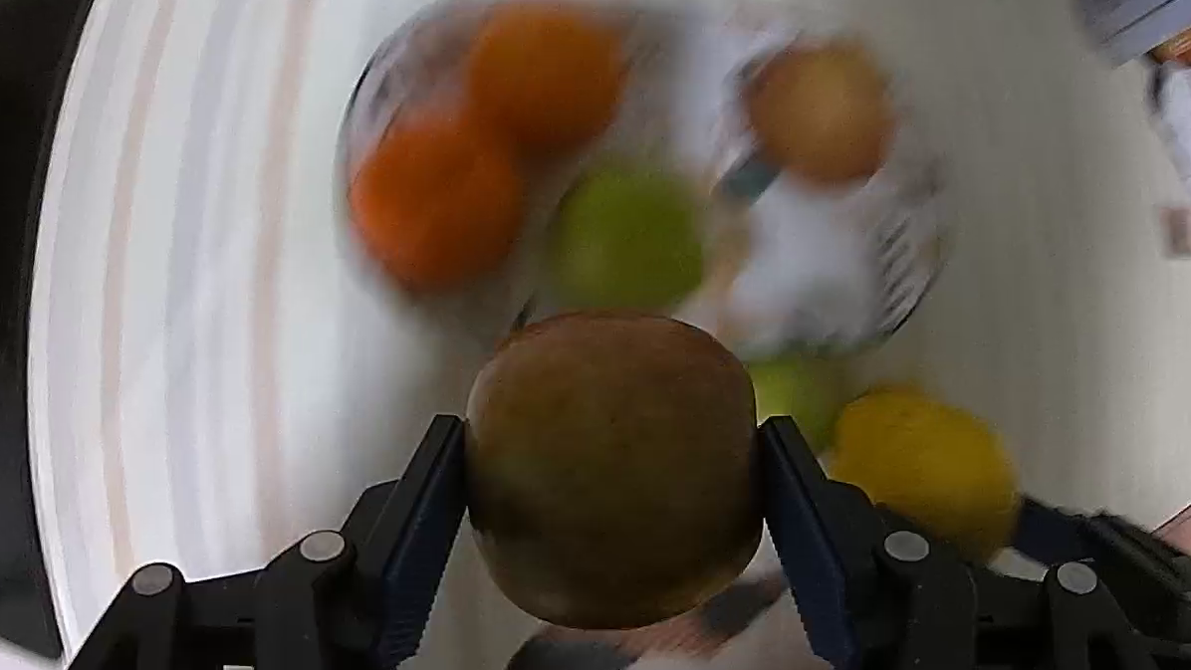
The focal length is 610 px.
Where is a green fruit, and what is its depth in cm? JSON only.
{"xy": [624, 234], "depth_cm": 21.3}
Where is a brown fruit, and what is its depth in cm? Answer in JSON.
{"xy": [613, 504], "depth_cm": 8.6}
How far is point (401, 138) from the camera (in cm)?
20.6
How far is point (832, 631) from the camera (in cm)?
6.6
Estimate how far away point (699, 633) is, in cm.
24.8
